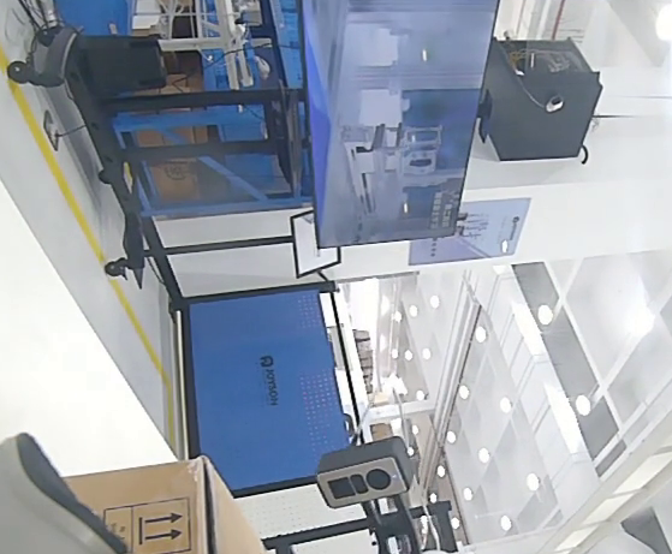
Check: the spot at (450, 457) nearer than 10 m to camera?
(A) Yes
(B) No
(A)
Could you tell me how far apart the spot at (214, 458) and the spot at (147, 210) really are?
(A) 0.88 m
(B) 0.53 m
(C) 1.49 m
(D) 0.31 m
(C)
What depth does the camera see the spot at (647, 231) at?
(A) 1.62 m
(B) 4.43 m
(C) 2.68 m
(D) 7.32 m
(B)
Please tell me the depth of the spot at (147, 210) as seen from the camera.
(A) 3.68 m
(B) 6.62 m
(A)
